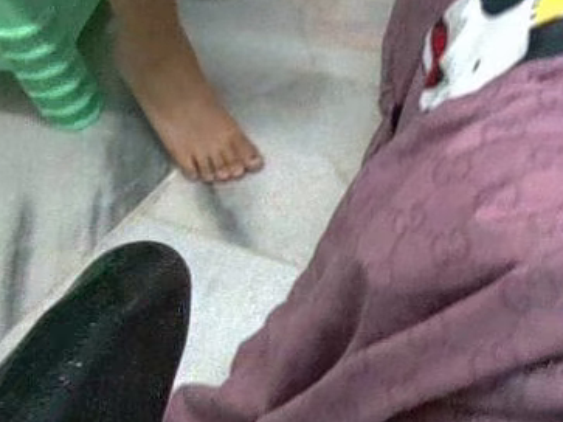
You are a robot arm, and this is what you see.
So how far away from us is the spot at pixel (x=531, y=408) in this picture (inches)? 7.1 inches
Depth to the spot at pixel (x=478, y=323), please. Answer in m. 0.186 metres
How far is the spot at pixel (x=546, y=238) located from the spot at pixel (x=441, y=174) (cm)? 5.5 centimetres
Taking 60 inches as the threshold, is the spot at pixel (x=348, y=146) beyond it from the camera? nope
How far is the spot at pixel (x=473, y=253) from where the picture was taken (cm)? 19.6 centimetres
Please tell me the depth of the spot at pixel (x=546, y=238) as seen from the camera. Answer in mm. 182 millimetres
